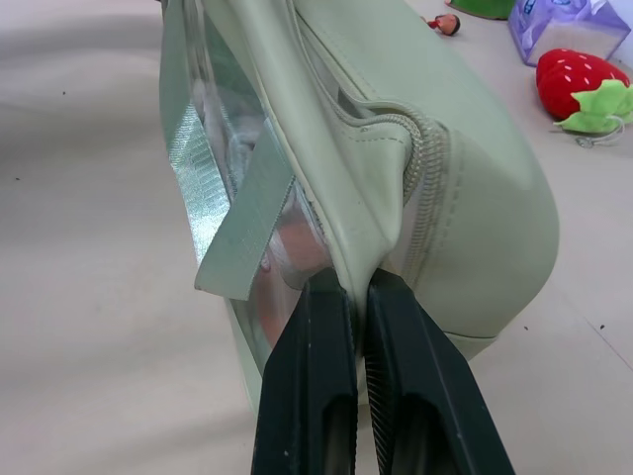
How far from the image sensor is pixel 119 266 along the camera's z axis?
22.5 cm

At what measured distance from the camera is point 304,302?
0.075 m

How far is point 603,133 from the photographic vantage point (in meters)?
0.389

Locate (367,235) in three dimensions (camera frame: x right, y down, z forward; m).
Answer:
(0.013, -0.001, 0.086)

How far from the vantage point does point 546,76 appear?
401 millimetres

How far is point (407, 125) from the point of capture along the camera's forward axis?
0.093 m

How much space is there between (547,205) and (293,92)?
0.075m

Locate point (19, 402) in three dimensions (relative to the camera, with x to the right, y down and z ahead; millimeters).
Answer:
(-134, 75, 176)

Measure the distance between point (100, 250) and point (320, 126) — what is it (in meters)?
0.193

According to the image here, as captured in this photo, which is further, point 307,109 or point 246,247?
point 246,247

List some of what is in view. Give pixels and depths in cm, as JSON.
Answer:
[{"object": "pouch", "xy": [476, 199], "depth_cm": 9.8}]

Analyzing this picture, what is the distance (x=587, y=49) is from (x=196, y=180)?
51.6 centimetres

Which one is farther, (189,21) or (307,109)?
(189,21)

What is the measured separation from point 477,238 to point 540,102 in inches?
15.97

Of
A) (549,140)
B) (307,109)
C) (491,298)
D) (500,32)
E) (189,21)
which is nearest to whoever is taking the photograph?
(307,109)

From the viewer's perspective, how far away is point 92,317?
20.5 cm

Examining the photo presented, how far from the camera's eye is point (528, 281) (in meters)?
0.115

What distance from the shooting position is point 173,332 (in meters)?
0.206
